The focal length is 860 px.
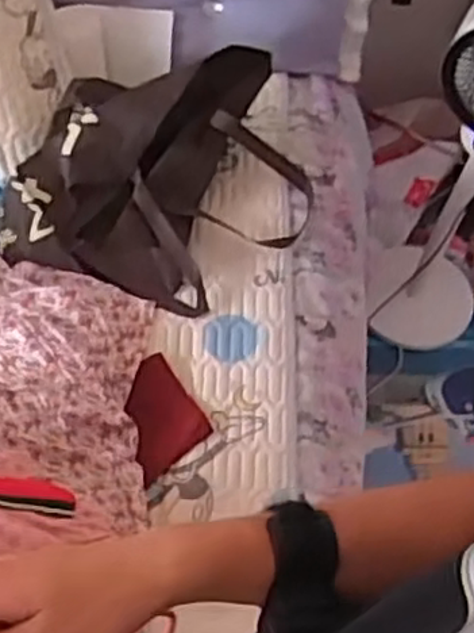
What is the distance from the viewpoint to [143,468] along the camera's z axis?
1090 millimetres

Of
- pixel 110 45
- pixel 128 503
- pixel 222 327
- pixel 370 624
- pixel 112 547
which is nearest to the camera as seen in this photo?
pixel 370 624

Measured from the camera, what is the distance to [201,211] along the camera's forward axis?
50.36 inches

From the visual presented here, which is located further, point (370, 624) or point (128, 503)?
point (128, 503)

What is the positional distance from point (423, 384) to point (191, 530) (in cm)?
128.5

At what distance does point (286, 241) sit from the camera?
1277 mm

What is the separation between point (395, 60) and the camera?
1632mm

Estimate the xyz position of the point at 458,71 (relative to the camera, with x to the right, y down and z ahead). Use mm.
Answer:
(293, -320, 1220)

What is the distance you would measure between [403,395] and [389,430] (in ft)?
0.25

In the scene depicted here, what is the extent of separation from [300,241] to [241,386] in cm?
24.7

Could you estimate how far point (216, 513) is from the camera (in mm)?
1071

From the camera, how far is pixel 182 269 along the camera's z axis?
4.075 ft

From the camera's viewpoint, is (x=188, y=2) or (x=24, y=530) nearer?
(x=24, y=530)

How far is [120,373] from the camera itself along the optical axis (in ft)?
3.79

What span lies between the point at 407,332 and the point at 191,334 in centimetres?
65.5

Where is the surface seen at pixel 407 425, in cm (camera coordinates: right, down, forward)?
(32.0, 20.6, 162.5)

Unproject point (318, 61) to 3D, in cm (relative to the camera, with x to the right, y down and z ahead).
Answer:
(12.5, -39.1, 142.7)

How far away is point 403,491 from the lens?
1.598ft

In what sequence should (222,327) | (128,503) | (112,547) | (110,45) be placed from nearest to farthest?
1. (112,547)
2. (128,503)
3. (222,327)
4. (110,45)

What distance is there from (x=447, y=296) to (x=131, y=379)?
2.734 ft

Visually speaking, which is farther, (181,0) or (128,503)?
(181,0)

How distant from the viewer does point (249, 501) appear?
1081 millimetres

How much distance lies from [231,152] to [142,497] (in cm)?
54.3
